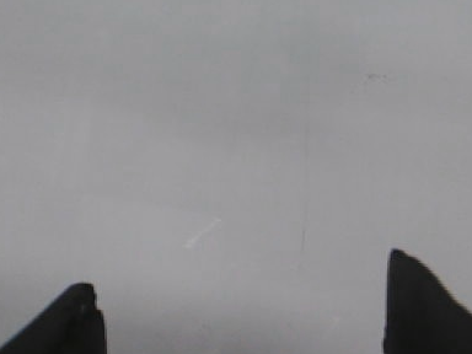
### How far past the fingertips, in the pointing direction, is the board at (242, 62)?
193 mm

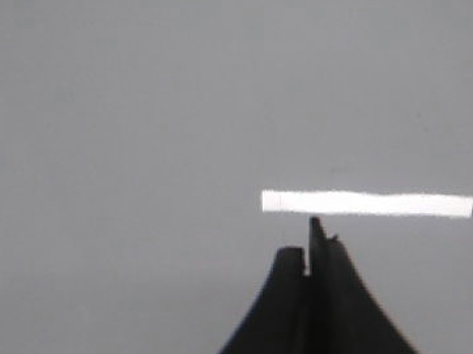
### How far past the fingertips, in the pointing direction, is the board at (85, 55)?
252 mm

